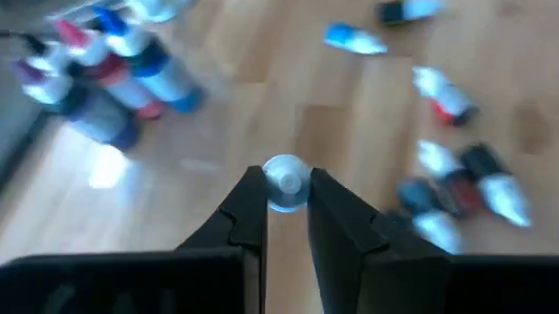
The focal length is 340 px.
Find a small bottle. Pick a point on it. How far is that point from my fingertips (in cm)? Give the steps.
Where the fingertips would meet: at (295, 187), depth ≈ 11.0 cm
Small bottle: at (507, 203), depth ≈ 18.3 cm
Forward = object depth − fingertip depth = 18.3 − 11.0 = 7.3 cm
Right of the fingertips ≈ 12.2 cm
Down from the fingertips ≈ 2.2 cm
Distance = √(forward² + right² + down²) = √(7.3² + 12.2² + 2.2²) = 14.4 cm
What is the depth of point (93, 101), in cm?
29.2
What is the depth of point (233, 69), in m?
0.340
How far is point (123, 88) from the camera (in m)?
0.297
